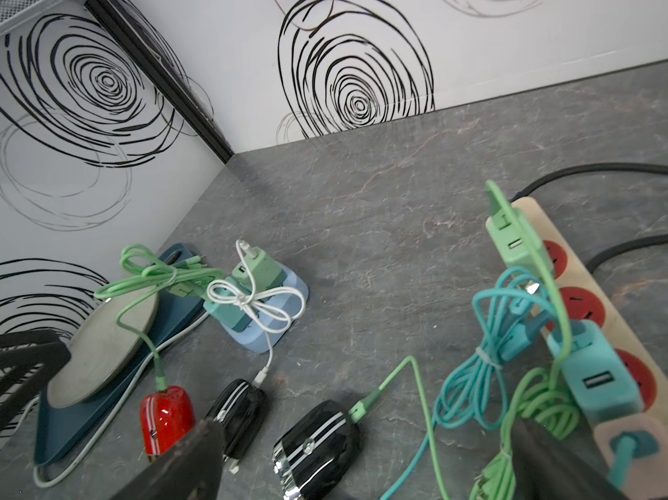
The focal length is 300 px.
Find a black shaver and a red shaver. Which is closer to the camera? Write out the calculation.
Black shaver: at (316, 451), depth: about 22.8 cm
Red shaver: at (165, 406), depth: about 29.4 cm
Depths: 22.8 < 29.4
Closer: black shaver
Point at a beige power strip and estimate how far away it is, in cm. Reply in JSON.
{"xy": [588, 303], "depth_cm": 20.3}
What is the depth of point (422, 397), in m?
0.243
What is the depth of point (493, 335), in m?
0.187
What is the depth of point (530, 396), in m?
0.170
